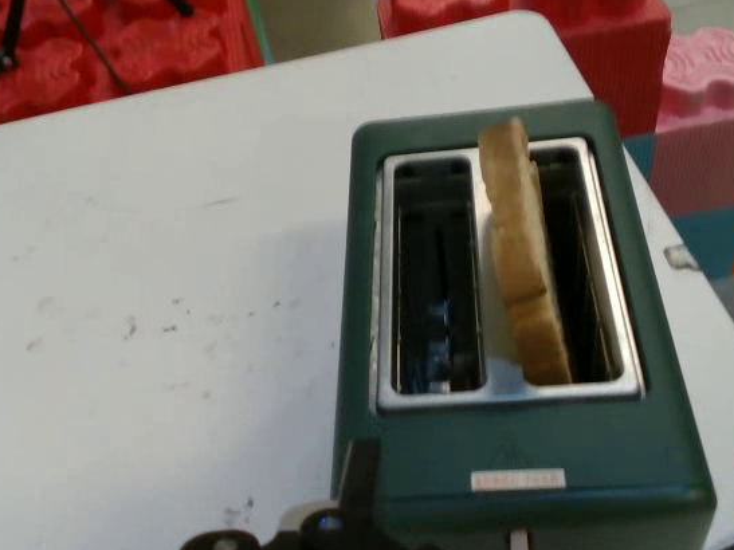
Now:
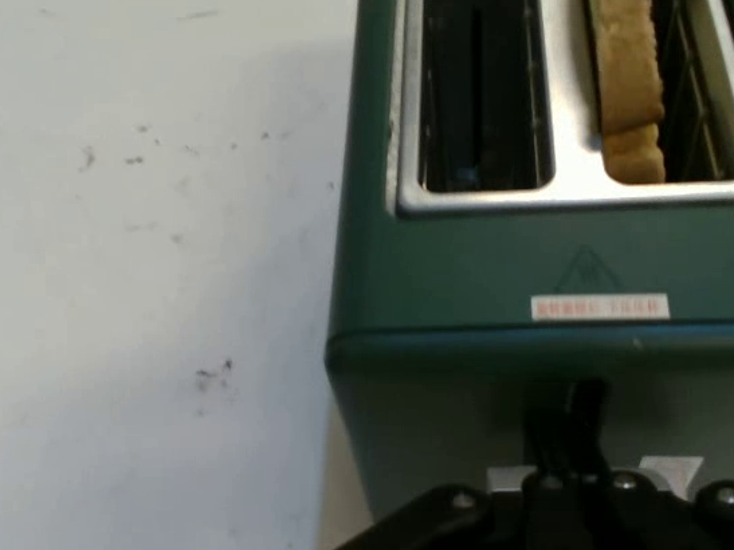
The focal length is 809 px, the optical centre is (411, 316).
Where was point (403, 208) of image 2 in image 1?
[381, 407]
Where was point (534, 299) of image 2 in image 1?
[473, 475]
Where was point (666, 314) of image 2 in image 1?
[563, 484]
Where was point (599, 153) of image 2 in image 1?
[515, 362]
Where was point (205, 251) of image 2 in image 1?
[229, 405]
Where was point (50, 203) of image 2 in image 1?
[99, 368]
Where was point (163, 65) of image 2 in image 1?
[191, 245]
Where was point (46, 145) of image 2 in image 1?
[95, 318]
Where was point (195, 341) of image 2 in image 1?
[222, 484]
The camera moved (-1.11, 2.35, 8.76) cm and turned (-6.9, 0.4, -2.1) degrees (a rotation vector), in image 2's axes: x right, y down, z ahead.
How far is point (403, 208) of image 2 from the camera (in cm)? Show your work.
In image 1: (381, 407)
Lens distortion: small
Without the rotation = (381, 407) rotated by (6.9, -0.4, 2.1) degrees = (374, 308)
Parallax in y = 308 − 208 = 100 px
Pixels from centre = 308 − 316 = -8 px
Depth = (focal length × move down − pixels from centre × move ahead) / parallax = (809 × 2.35 − (-8) × 8.76) / 100 = (1901.15 − (-70.08)) / 100 = 1971.23 / 100 = 19.7 cm
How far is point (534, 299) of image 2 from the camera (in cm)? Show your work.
In image 1: (473, 475)
Lens distortion: small
Without the rotation = (473, 475) rotated by (6.9, -0.4, 2.1) degrees = (462, 378)
Parallax in y = 378 − 299 = 79 px
Pixels from centre = 378 − 316 = 62 px
Depth = (focal length × move down − pixels from centre × move ahead) / parallax = (809 × 2.35 − 62 × 8.76) / 79 = (1901.15 − 543.12) / 79 = 1358.03 / 79 = 17.2 cm
